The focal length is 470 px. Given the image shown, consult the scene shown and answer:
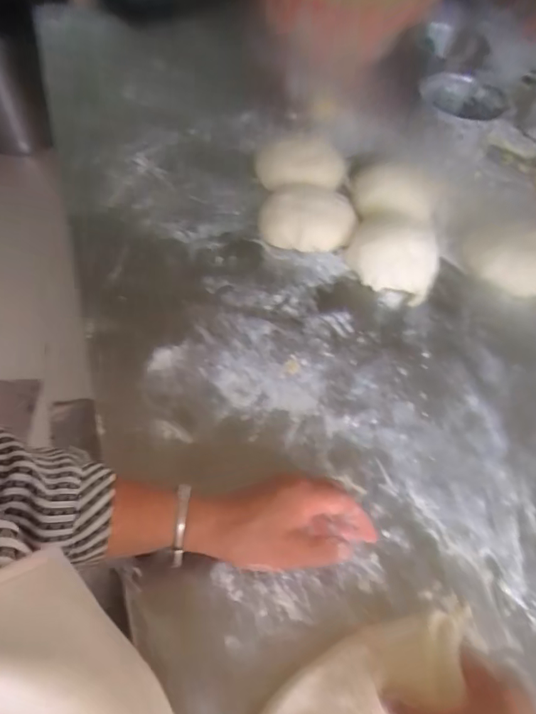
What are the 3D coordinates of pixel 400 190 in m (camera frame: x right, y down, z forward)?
(0.199, -0.250, 0.707)

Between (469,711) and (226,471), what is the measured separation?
0.272 meters

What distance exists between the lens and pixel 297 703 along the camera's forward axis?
36.7 cm

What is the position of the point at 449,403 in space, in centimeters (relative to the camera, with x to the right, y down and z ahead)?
(21.2, 5.5, 55.1)

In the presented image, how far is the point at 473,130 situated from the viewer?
0.760 metres

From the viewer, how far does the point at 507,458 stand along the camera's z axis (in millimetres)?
519

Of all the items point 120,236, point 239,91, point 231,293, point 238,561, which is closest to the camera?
point 238,561

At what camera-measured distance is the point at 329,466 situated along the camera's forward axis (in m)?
0.501

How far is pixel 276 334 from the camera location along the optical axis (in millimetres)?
592

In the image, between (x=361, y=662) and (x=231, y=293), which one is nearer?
(x=361, y=662)

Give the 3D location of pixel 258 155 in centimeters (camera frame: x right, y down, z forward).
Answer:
(-1.4, -31.8, 74.6)

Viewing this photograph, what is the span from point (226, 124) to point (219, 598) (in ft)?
2.494

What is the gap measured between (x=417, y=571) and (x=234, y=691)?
193 millimetres

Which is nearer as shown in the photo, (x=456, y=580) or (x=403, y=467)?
(x=456, y=580)

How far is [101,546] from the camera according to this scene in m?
0.357

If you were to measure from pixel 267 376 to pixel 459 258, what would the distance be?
13.04 inches

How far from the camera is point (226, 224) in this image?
709 mm

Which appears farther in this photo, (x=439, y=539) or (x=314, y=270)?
(x=314, y=270)

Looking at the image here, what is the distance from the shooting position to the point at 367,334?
1.957 ft

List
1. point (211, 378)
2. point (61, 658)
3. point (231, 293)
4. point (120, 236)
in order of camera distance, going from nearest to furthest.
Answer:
point (61, 658), point (211, 378), point (231, 293), point (120, 236)

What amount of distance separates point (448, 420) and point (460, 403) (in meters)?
0.028

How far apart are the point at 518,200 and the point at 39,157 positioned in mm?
2034

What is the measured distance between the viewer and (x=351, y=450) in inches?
20.13
